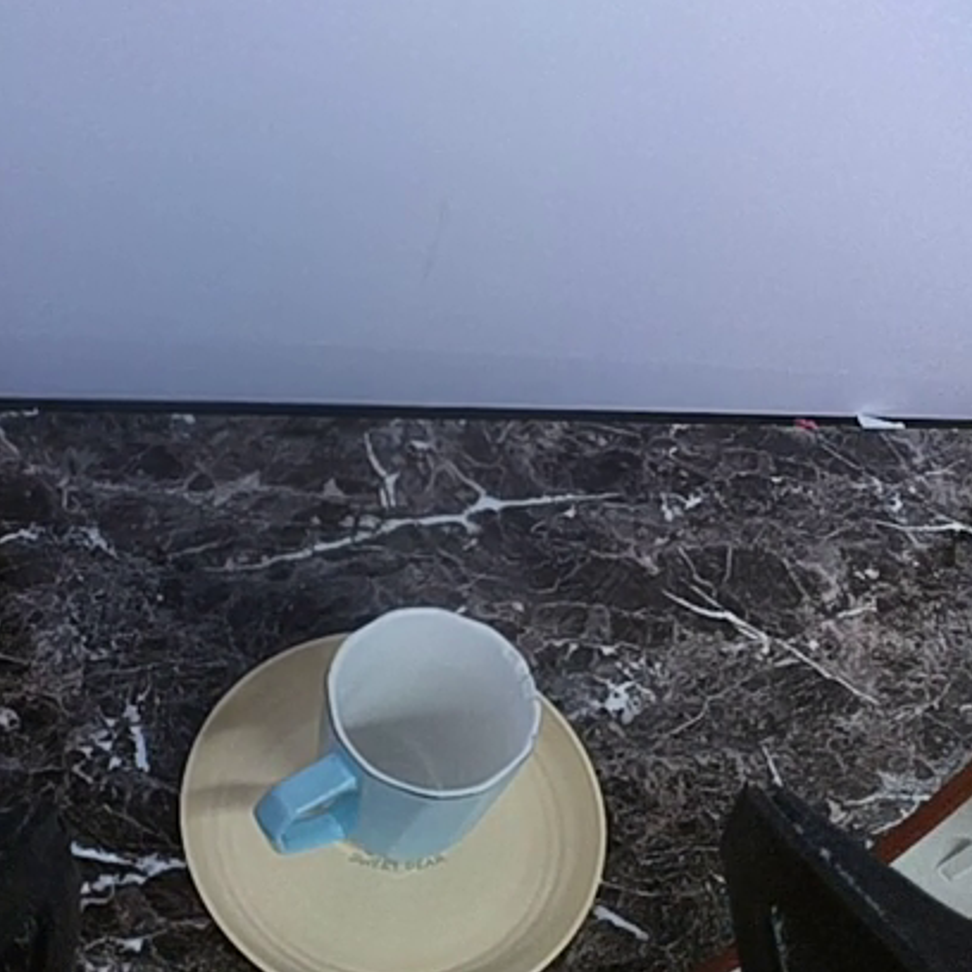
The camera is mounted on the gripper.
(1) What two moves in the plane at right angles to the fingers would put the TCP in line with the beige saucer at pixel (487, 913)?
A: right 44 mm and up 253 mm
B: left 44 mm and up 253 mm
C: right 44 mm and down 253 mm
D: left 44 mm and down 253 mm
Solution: C
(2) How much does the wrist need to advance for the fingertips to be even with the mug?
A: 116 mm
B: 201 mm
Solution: B
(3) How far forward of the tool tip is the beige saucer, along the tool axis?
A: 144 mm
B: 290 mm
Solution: A
